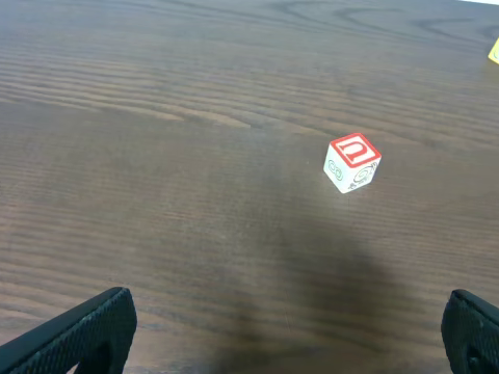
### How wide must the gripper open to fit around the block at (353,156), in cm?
about 4.1 cm

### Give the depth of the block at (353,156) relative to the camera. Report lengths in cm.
about 25.2 cm

